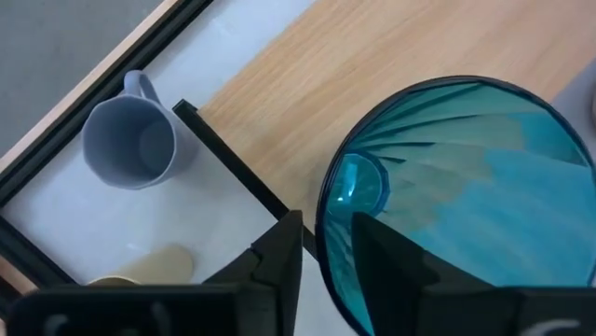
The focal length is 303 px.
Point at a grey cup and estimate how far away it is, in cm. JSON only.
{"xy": [130, 140], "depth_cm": 35.8}
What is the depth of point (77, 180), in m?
0.39
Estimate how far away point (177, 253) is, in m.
0.39
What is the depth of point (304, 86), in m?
0.26
